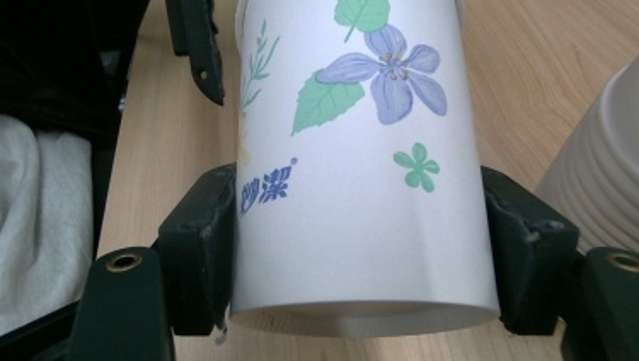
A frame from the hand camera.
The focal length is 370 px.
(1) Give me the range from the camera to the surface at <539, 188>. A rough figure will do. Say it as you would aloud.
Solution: Seventeen centimetres.
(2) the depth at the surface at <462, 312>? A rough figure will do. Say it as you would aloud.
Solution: Eight centimetres.
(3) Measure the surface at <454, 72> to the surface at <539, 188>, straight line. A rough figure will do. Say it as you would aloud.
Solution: Eleven centimetres.
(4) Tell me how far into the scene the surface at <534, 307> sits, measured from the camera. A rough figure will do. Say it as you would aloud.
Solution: Seven centimetres.
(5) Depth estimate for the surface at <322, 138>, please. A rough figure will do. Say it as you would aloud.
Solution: Seven centimetres.
